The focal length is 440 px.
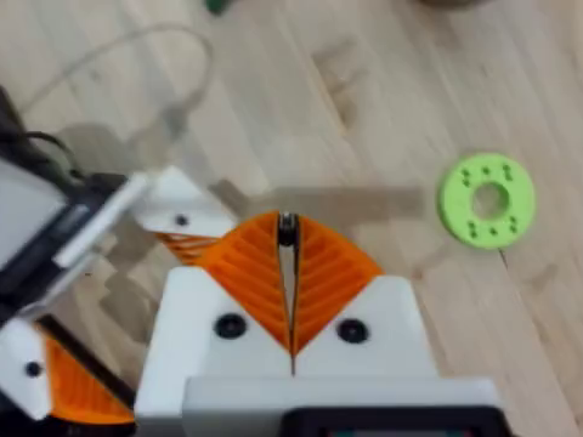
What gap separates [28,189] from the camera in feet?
0.74

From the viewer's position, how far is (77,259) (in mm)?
254

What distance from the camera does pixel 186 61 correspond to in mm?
435

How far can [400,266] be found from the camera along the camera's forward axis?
1.471 feet

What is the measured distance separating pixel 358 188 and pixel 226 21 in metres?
0.21

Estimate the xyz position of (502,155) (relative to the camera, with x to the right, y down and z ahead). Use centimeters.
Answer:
(20.0, -6.0, 42.5)

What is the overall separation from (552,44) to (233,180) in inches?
13.42

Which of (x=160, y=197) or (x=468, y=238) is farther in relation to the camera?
(x=468, y=238)

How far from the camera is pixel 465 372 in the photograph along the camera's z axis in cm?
45.5

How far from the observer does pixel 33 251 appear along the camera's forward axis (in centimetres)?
24.9

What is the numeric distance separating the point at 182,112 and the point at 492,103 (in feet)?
1.00

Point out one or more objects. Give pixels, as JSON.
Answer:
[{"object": "screw", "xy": [288, 231]}]

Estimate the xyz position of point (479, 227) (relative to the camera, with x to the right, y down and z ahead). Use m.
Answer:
(0.178, 0.009, 0.426)

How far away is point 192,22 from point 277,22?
0.274 ft

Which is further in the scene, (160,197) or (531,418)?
(531,418)

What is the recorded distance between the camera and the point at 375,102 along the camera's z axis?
1.441ft

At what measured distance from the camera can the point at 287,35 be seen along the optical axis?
434 mm
